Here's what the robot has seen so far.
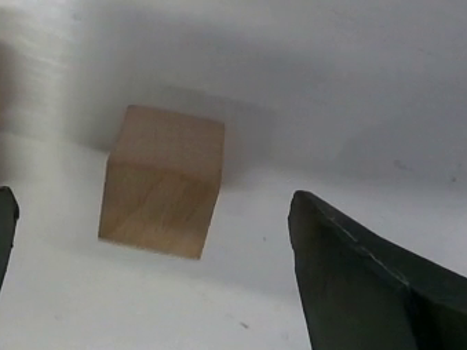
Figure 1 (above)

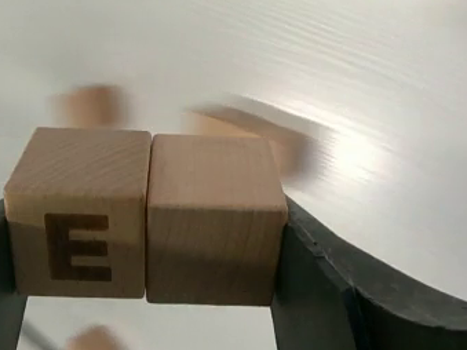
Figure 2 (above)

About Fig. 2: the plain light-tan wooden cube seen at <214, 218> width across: 3 cm
